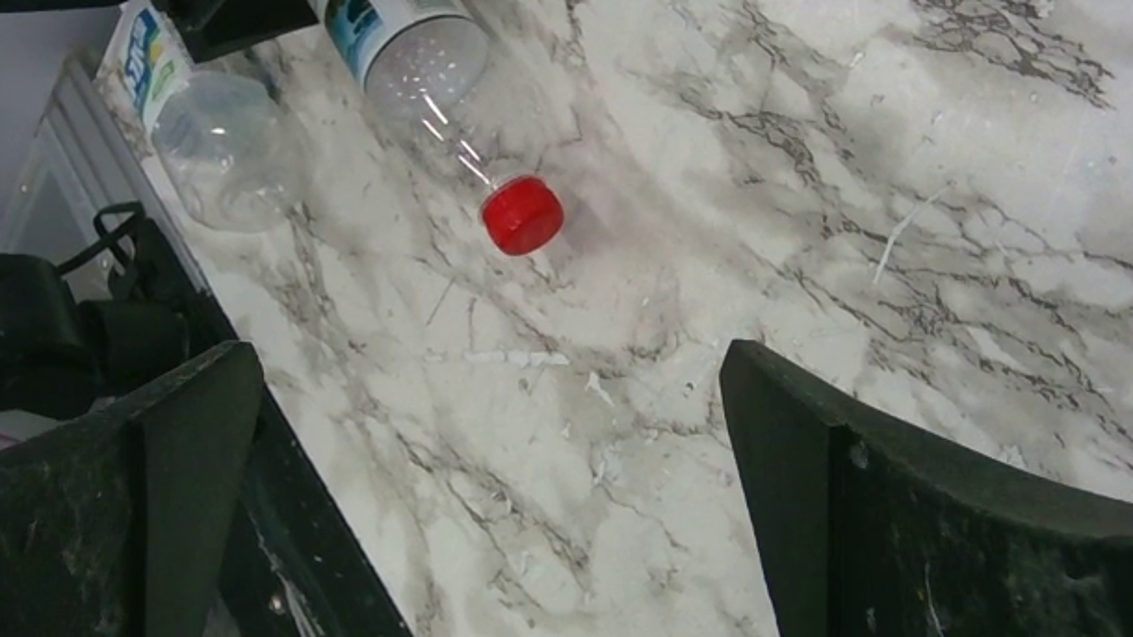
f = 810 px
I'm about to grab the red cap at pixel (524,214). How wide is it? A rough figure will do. Around 3 cm.
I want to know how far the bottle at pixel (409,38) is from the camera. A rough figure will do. Around 35 cm.
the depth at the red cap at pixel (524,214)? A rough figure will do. Around 33 cm.
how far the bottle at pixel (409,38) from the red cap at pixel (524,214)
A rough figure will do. Around 10 cm.
